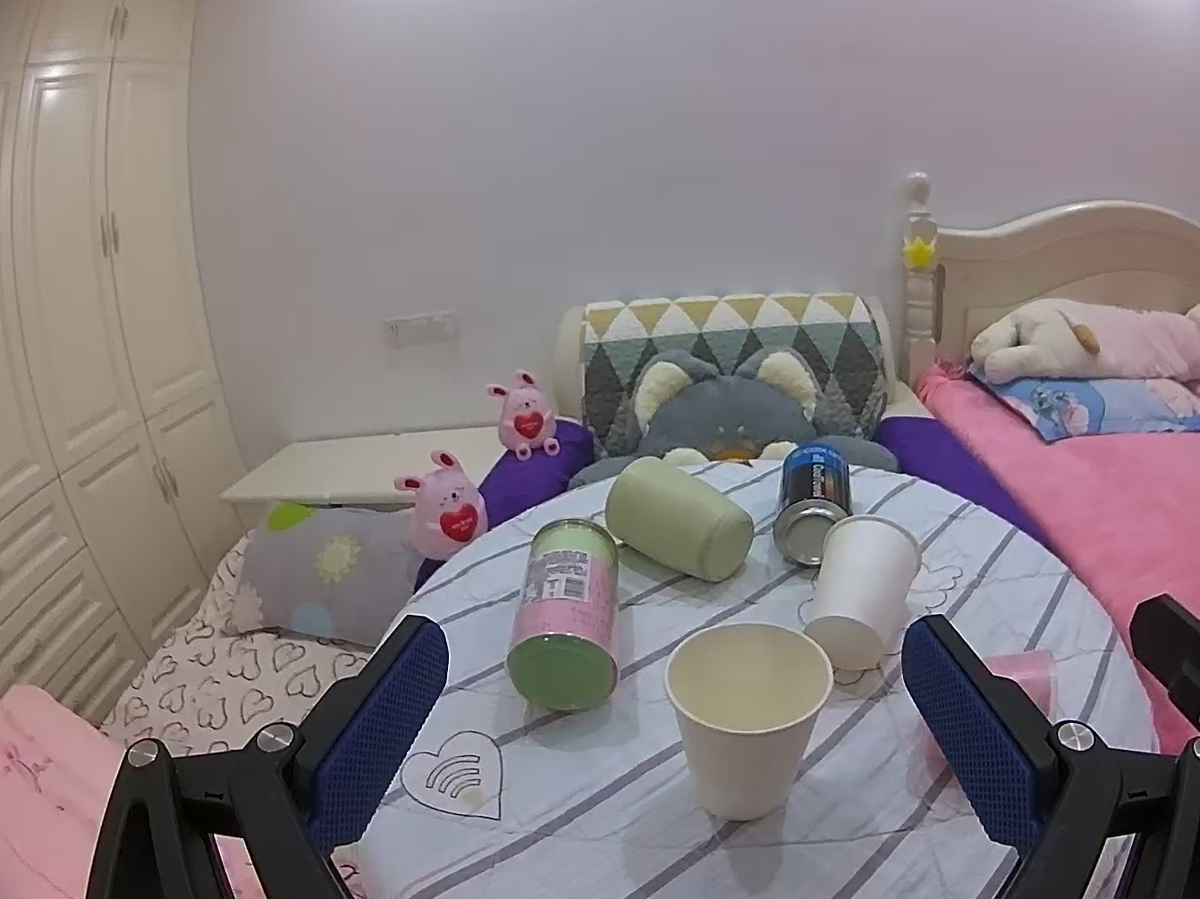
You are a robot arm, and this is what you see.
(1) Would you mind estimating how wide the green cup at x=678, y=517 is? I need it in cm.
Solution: 7.1
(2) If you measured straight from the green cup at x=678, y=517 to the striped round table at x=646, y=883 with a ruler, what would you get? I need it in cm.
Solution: 25.7
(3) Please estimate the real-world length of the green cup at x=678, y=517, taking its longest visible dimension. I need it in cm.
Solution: 11.8
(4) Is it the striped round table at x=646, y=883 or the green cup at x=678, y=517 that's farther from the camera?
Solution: green cup
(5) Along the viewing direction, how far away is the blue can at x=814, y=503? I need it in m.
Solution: 0.399
